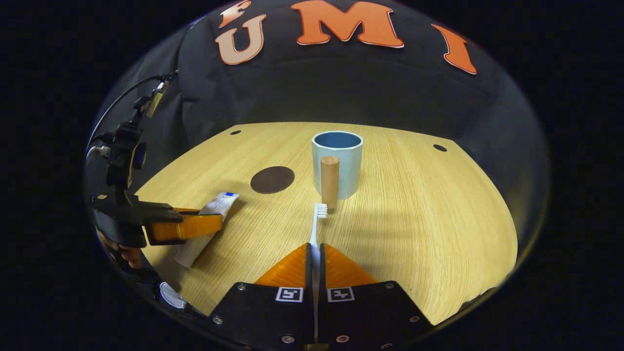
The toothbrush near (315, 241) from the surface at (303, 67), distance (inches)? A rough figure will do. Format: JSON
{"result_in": 25}
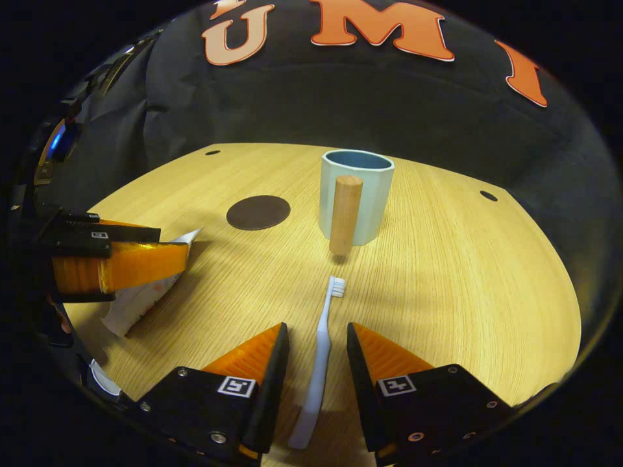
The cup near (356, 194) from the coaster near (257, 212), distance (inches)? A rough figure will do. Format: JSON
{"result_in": 7}
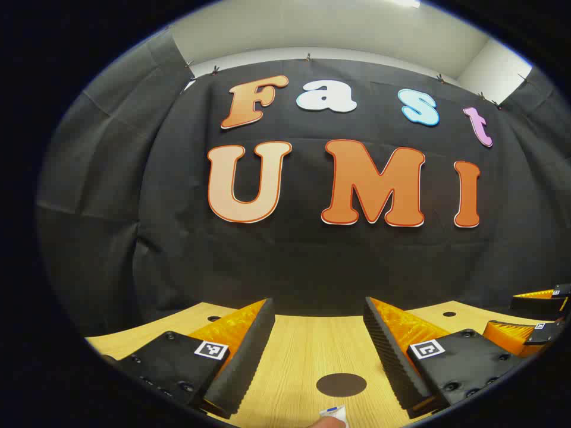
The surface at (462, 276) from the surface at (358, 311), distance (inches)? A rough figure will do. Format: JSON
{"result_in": 19}
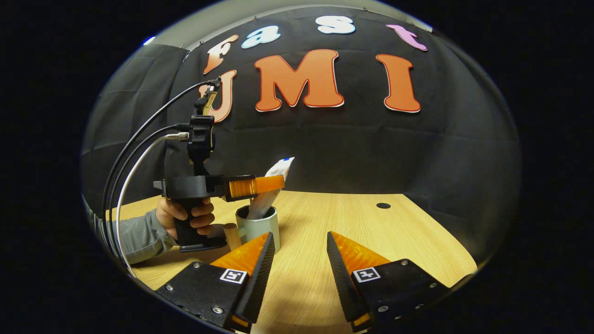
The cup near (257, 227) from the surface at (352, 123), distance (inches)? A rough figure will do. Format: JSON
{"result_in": 20}
